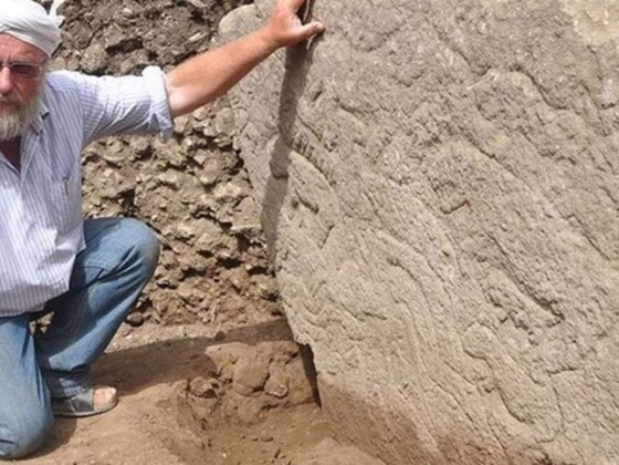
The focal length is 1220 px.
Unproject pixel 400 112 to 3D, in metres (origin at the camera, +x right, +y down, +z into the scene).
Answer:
(0.21, -0.28, 2.83)

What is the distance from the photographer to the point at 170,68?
4.30 metres

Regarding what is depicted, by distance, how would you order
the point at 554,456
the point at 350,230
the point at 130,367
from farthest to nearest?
the point at 130,367 → the point at 350,230 → the point at 554,456

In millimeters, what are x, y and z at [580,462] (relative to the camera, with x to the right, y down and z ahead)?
(541, 458, 2453)

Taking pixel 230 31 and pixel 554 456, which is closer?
pixel 554 456

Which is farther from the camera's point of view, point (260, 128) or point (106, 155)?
point (106, 155)

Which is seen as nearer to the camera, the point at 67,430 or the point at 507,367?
the point at 507,367

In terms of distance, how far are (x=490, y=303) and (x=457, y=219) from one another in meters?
0.20

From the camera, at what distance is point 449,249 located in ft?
9.03

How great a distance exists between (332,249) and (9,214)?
2.87 feet

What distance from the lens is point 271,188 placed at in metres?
3.54

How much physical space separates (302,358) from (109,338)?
613 millimetres

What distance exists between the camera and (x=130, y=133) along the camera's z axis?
12.0ft

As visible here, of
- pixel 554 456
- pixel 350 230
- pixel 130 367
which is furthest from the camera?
pixel 130 367

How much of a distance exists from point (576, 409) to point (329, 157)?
1027 millimetres

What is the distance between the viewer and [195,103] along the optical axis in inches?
140

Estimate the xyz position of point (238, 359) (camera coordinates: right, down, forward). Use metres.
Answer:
(-0.23, 0.40, 3.85)

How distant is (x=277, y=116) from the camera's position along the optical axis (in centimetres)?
342

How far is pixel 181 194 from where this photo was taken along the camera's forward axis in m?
4.38

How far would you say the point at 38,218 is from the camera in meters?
3.33

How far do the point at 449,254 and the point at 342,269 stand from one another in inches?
20.5

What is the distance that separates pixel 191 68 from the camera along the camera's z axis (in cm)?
350

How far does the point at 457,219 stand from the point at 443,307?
0.23 m
